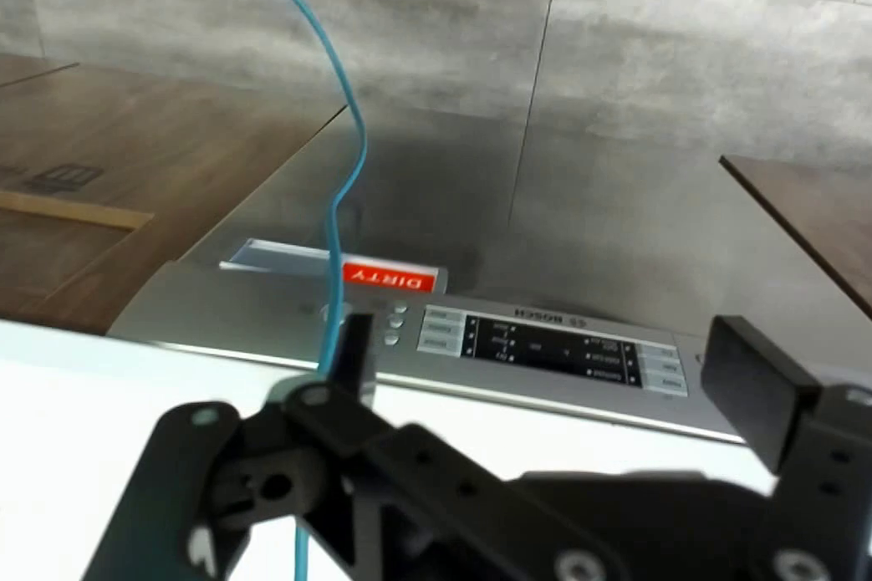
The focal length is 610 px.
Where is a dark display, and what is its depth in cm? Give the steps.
Position in the image: (599, 358)
Edge pixels: (464, 335), (638, 365)
Size in the image = √((638 - 464)² + (365 - 335)²) = 177 px
Physical size ≈ 11.3 cm
Depth = focal length × physical size / size in the image = 610 × 11.3 / 177 = 38.9 cm
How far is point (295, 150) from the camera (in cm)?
78.6
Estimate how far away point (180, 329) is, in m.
0.395
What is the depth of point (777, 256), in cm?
60.5
